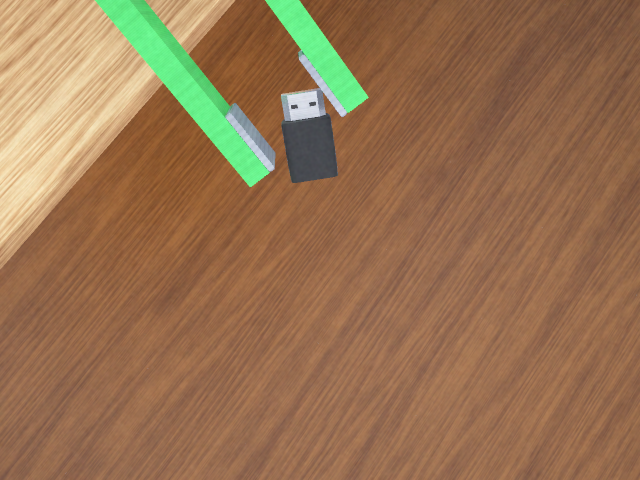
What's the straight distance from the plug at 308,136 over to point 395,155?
104.2 cm
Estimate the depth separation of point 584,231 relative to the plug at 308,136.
101.7 cm
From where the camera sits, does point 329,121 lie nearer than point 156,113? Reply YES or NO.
YES
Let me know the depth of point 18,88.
53.2 cm
